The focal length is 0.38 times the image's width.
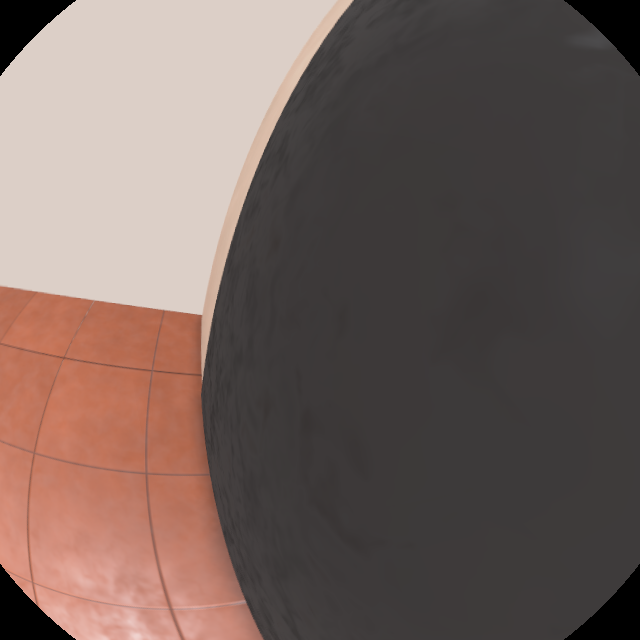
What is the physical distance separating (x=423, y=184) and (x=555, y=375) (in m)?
0.064

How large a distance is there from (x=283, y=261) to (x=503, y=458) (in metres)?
0.149

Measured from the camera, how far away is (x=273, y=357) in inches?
5.77

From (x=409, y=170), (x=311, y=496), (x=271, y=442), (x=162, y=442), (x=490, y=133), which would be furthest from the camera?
(x=162, y=442)

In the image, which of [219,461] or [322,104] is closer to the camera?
[322,104]

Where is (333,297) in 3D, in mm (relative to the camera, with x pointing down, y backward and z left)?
(-9, -99, -6)

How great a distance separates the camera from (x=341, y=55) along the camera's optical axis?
0.130 m

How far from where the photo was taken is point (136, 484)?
31.3 cm

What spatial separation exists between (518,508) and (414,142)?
11.0 cm

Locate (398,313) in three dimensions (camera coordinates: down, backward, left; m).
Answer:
(-0.002, -0.069, -0.023)

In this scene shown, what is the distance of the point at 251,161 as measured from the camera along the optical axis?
43.7 centimetres

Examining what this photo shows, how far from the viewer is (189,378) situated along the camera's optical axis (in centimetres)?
60.7

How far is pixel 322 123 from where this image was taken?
0.443 feet

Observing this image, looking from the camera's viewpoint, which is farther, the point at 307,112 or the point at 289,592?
the point at 307,112

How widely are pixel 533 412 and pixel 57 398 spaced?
77.1 centimetres

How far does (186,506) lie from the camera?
1.100 feet

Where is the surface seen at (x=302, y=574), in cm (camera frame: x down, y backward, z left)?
(15.3, -8.7, 1.0)

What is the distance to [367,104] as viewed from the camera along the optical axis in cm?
9.1

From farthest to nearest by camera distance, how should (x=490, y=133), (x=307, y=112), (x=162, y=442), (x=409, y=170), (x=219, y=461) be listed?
(x=162, y=442)
(x=219, y=461)
(x=307, y=112)
(x=409, y=170)
(x=490, y=133)

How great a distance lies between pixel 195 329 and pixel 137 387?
1.044 feet

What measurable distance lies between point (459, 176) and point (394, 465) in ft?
0.279

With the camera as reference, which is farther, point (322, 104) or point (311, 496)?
point (322, 104)

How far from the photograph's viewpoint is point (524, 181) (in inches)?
1.40
